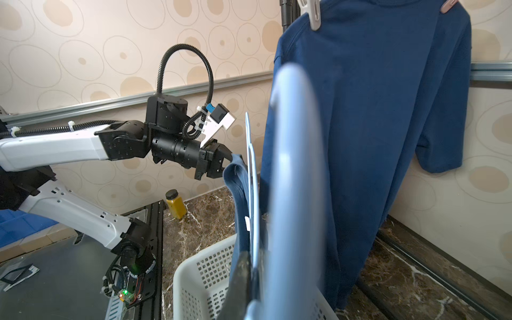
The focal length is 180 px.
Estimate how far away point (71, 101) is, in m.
0.567
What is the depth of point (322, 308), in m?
0.326
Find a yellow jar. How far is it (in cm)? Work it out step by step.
Location: (173, 198)
Opposite edges: (169, 190), (181, 217)
Apparent size = √((181 - 169)² + (217 - 190)²) = 30 px
Real size ≈ 11.5 cm
Depth = focal length · real size / apparent size = 180 · 11.5 / 30 = 69.0 cm
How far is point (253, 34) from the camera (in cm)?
71.9
